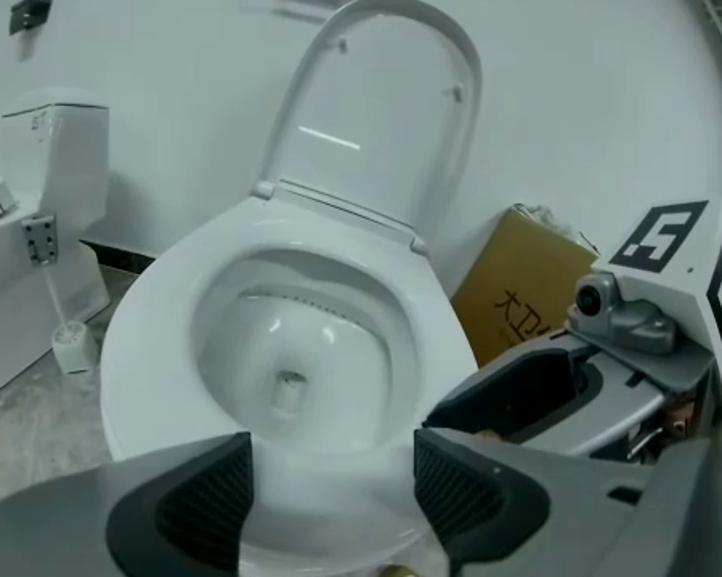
Prompt: depth from camera for pixel (284,175)
(Unit: mm)
Response: Approximately 470 mm

Prompt: Does the camera see pixel (329,109) from a shorter distance than pixel (150,228)? Yes or no?
Response: Yes

Prompt: What's farther from the viewpoint: pixel (490,273) or pixel (352,172)?
Response: Pixel (490,273)

